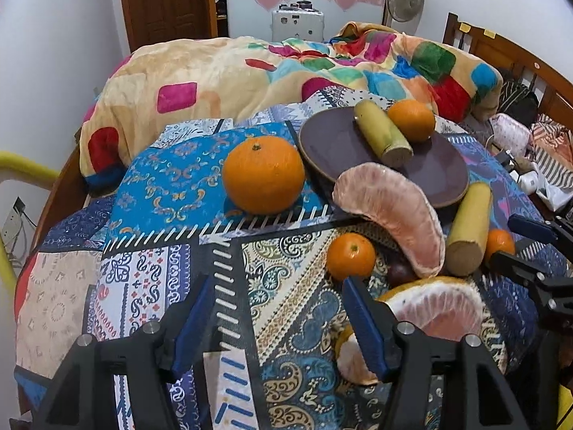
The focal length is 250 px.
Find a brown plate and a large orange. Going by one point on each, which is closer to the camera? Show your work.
Brown plate: pixel (333, 145), depth ≈ 25.4 cm
Large orange: pixel (264, 172), depth ≈ 17.0 cm
Compare the depths: 17.0 < 25.4
Answer: large orange
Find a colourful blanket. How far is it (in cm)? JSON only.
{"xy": [179, 80], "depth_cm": 47.2}
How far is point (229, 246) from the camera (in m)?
0.182
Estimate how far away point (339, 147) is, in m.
0.253
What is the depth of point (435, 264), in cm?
13.8
